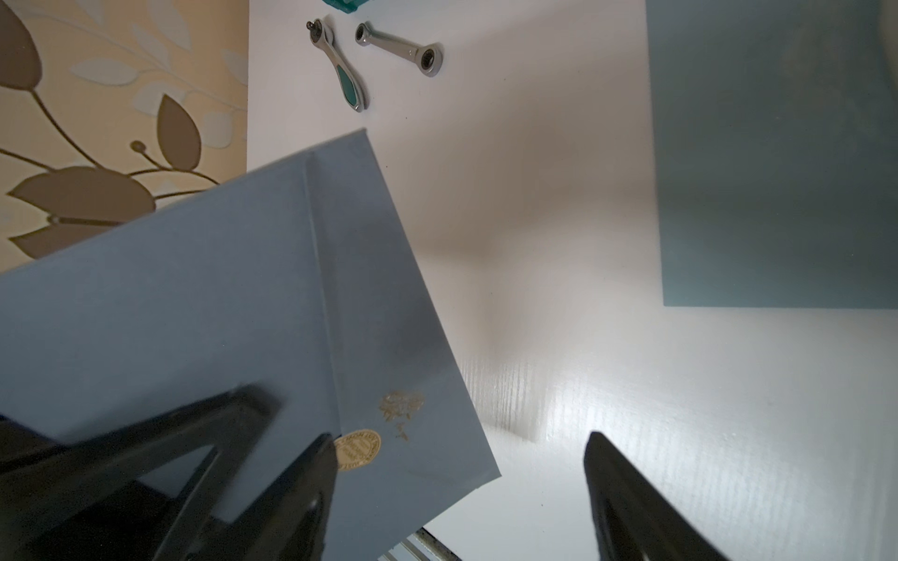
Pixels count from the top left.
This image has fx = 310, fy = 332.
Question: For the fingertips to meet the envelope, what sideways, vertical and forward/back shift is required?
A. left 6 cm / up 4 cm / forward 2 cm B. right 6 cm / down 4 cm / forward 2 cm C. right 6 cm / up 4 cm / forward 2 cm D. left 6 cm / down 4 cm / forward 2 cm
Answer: A

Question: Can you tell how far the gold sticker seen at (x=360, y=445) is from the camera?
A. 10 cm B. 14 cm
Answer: B

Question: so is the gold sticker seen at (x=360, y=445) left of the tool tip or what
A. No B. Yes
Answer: B

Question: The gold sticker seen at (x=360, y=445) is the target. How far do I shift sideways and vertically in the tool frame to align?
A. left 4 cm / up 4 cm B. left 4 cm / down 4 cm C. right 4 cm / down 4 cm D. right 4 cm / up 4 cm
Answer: B

